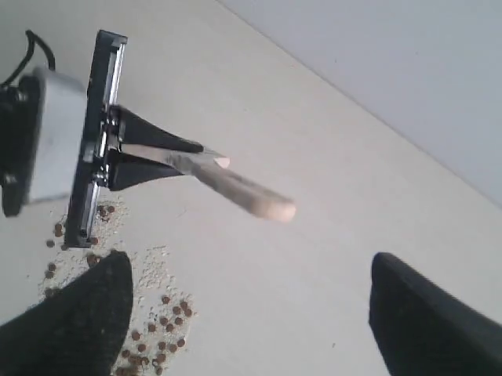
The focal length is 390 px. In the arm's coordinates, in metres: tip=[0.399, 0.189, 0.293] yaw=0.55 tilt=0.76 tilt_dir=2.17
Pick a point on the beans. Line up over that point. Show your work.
Beans: at (151, 329)
Spot straight below the gripper: (255, 323)
Offset right in the image ~ -0.110 m
Offset up in the image ~ -0.007 m
Image right, in the arm's axes = (cos(yaw), sin(yaw)) = (cos(0.55), sin(0.55)) = (0.853, 0.523)
Image up, in the arm's axes = (-sin(yaw), cos(yaw)) = (-0.523, 0.853)
Move = offset right * image right + offset up * image up = -0.110 * (0.853, 0.523) + (-0.007) * (-0.523, 0.853) = (-0.090, -0.064) m
Target = tip + move = (0.399, 0.189) + (-0.090, -0.064) = (0.309, 0.125) m
Distance to move = sqrt((-0.090)**2 + (-0.064)**2) = 0.110 m
Lined up before moving (within 0.02 m)? 0.110 >= 0.02, so no
